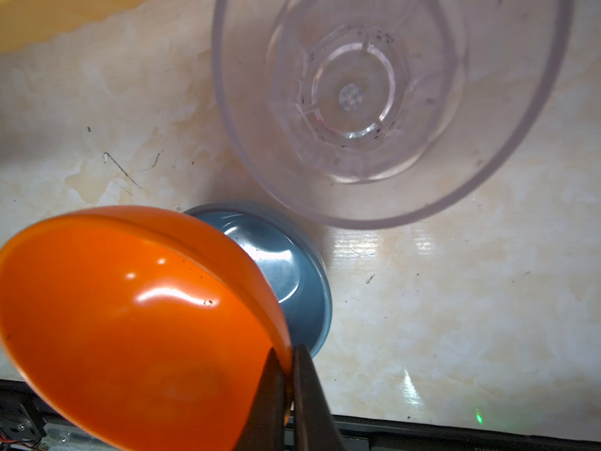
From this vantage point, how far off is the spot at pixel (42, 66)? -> 0.164 metres
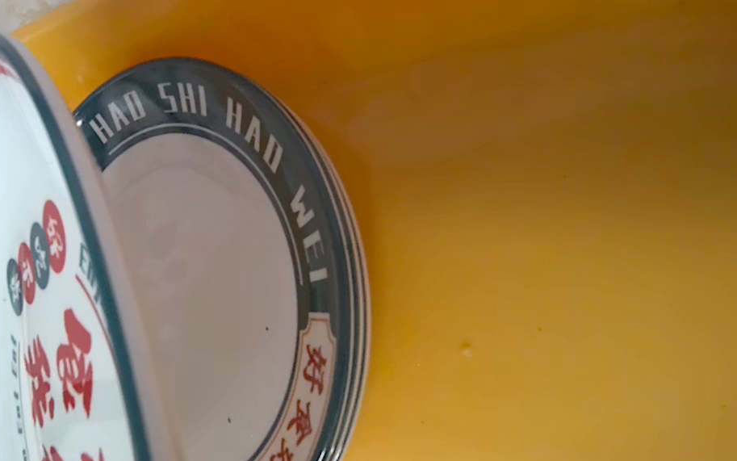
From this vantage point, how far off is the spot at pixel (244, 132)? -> 0.199 metres
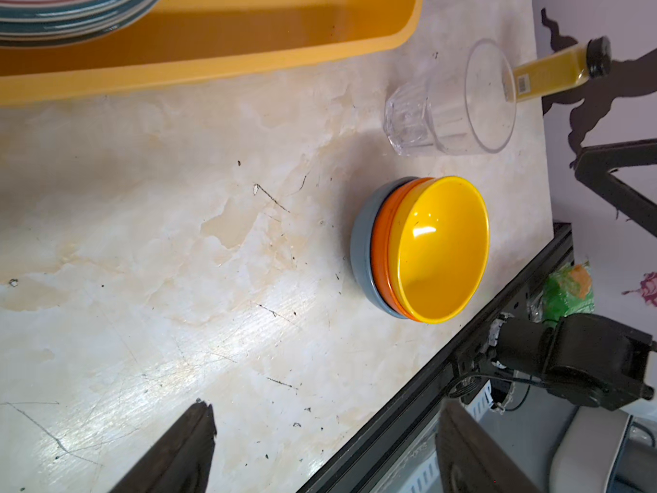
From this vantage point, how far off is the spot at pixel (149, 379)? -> 0.203 metres
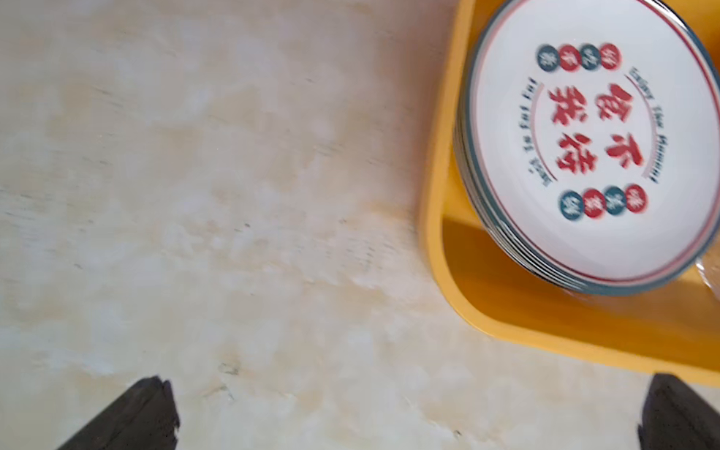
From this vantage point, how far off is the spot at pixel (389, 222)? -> 0.322 metres
